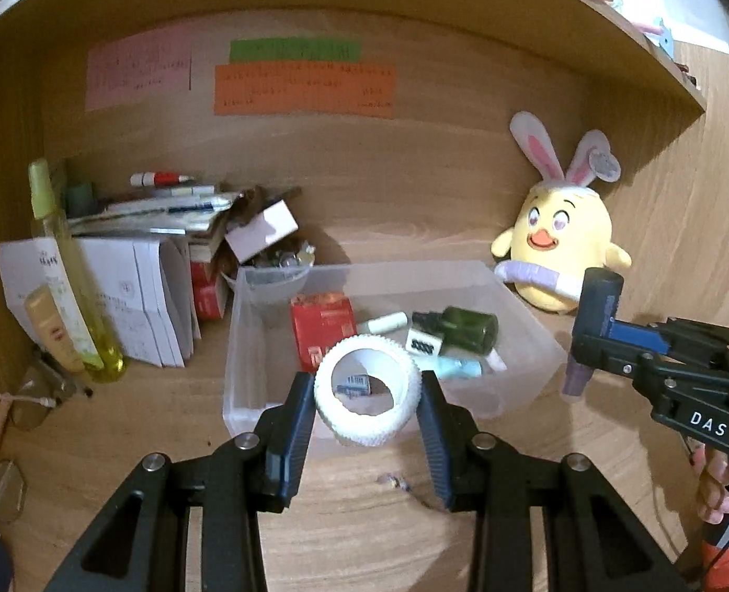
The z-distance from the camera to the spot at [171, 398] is 243 mm.
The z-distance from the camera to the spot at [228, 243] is 309 mm.
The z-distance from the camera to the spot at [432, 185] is 406 mm.
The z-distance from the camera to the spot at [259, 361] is 285 mm.
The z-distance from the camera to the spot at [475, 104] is 347 mm.
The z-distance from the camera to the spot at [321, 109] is 321 mm.
